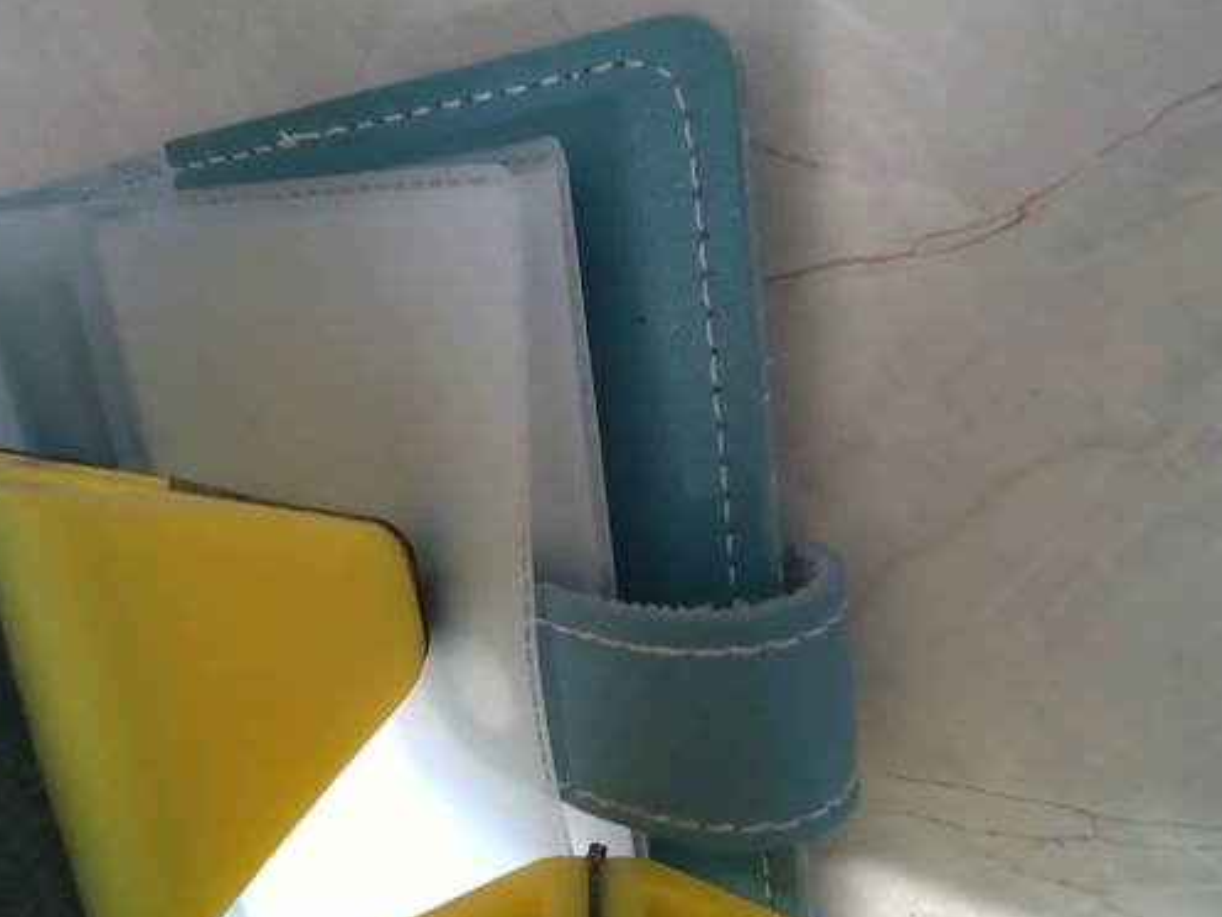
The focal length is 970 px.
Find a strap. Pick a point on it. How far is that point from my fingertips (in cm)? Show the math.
Where the fingertips would meet: pixel (595, 911), depth ≈ 9.3 cm
Strap: pixel (698, 721), depth ≈ 7.9 cm
Ahead = object depth − fingertip depth = 7.9 − 9.3 = -1.4 cm
Right of the fingertips ≈ 0.8 cm
Down from the fingertips ≈ -2.1 cm
Distance = √(ahead² + right² + down²) = √((-1.4)² + 0.8² + (-2.1)²) = 2.6 cm
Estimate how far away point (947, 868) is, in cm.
9.4
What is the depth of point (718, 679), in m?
0.077
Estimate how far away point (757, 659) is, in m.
0.076
